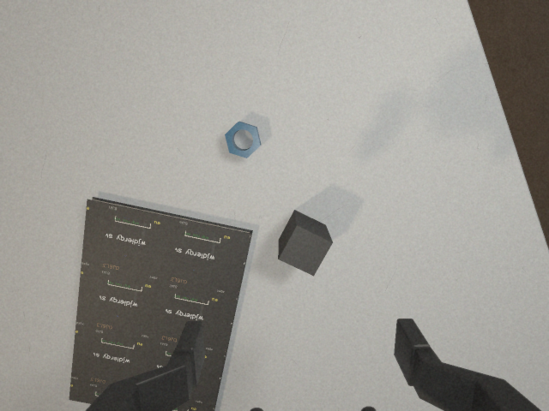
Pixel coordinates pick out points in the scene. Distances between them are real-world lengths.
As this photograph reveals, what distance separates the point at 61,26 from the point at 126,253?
0.619ft

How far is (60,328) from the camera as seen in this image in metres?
0.347

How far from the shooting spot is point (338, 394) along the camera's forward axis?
36.0 cm

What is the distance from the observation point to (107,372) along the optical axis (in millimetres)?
346

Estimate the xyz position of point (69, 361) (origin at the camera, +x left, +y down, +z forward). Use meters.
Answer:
(0.203, 0.154, 0.356)

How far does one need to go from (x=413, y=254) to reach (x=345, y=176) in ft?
0.313

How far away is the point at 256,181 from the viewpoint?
1.013ft

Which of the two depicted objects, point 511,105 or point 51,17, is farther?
point 511,105

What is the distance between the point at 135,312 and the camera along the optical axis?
0.330 m

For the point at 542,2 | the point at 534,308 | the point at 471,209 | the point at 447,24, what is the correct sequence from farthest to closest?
1. the point at 542,2
2. the point at 534,308
3. the point at 471,209
4. the point at 447,24

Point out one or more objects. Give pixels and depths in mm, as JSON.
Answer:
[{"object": "block", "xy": [304, 242], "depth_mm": 273}, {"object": "book", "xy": [153, 295], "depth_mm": 326}, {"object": "nut", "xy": [233, 145], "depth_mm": 288}]

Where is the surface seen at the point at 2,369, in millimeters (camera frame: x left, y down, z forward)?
(271, 164, 360)

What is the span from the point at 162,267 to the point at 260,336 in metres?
0.114

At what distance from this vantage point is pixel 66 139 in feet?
0.993

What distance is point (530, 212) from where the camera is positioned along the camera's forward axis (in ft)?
1.021

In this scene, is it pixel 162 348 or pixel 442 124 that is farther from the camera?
pixel 162 348

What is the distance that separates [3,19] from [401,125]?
325 millimetres

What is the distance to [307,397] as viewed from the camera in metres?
0.361
